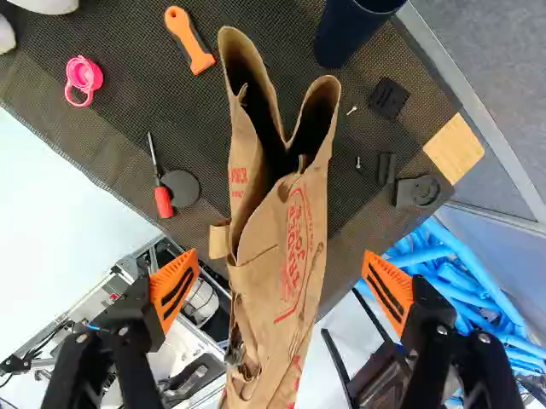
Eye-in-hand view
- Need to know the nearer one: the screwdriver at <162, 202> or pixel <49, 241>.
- The screwdriver at <162, 202>
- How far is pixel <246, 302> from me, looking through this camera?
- 14.0 cm
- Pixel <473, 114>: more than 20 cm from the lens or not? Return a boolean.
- True
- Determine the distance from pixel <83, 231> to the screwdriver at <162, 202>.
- 104.3 cm
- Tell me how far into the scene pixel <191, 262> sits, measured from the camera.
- 16.3 cm
